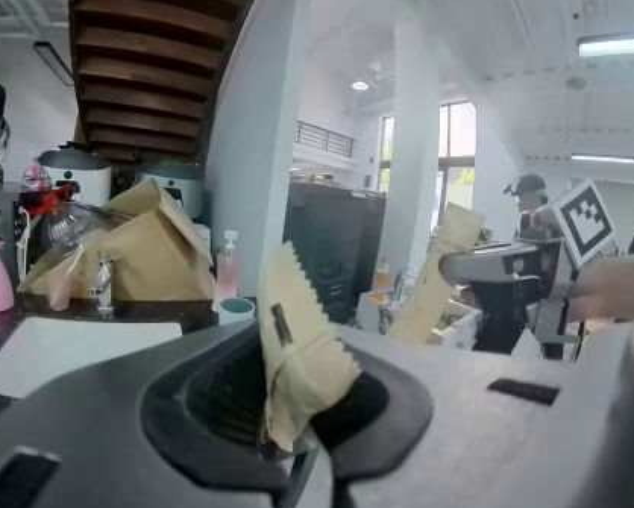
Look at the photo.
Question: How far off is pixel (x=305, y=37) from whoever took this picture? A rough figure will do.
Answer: About 87cm

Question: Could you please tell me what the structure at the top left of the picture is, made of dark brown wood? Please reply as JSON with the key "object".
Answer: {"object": "staircase"}

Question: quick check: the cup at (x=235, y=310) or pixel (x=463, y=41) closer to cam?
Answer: The cup at (x=235, y=310)

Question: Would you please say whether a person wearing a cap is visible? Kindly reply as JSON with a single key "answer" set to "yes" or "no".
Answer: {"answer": "yes"}

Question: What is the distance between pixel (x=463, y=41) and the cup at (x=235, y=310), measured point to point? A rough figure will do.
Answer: About 270cm

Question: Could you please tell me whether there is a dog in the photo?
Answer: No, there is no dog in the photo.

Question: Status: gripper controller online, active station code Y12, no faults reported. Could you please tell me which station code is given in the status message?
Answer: The active station code is Y12.

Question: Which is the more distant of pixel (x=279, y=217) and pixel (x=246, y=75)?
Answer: Pixel (x=246, y=75)

